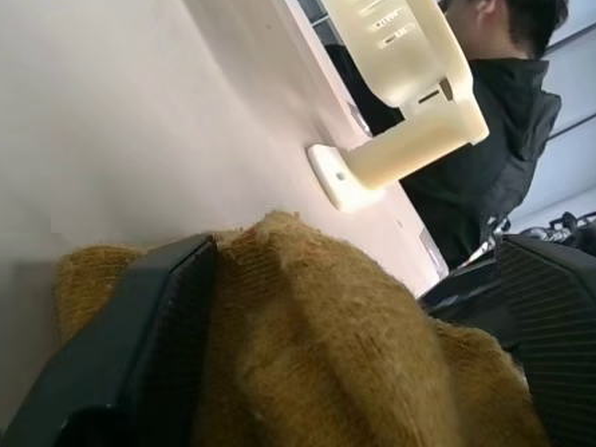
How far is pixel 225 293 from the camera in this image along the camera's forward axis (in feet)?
0.323

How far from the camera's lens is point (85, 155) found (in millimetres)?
119

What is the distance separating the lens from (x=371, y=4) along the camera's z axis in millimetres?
256

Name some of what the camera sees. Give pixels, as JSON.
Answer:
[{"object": "seated person", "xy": [489, 103]}]

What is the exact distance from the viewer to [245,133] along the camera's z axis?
24.5cm

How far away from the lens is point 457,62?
268mm

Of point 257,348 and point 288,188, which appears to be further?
point 288,188

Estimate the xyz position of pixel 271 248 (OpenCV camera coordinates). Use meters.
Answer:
(-0.005, 0.005, 0.100)

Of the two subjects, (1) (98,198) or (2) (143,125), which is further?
(2) (143,125)

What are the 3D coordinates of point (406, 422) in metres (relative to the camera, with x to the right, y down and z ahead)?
(0.015, 0.027, 0.071)

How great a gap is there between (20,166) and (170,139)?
0.063 meters

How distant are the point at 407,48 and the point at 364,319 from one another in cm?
21.0

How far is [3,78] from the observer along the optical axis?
0.355ft

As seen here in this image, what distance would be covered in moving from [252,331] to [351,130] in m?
0.466

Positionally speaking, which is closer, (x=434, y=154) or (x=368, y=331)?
(x=368, y=331)

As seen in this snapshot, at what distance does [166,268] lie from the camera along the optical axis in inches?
3.22

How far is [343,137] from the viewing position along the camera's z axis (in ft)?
1.520

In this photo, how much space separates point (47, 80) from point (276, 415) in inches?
3.62
